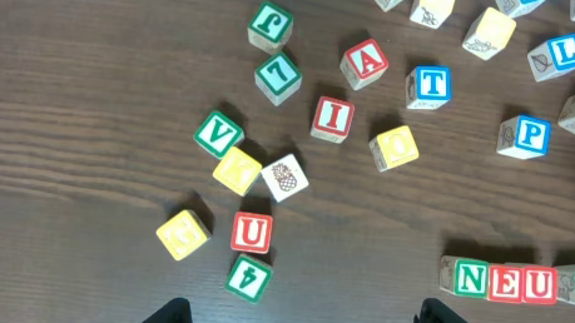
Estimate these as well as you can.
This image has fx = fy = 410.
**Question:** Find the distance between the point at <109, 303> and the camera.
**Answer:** Looks like 13.5 inches.

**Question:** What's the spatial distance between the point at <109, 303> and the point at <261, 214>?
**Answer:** approx 6.0 inches

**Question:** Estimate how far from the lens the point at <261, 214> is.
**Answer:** Roughly 12.9 inches from the viewpoint.

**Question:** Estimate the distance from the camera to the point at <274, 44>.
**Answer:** Looks like 13.9 inches.

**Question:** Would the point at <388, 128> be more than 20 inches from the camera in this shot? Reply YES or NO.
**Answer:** NO

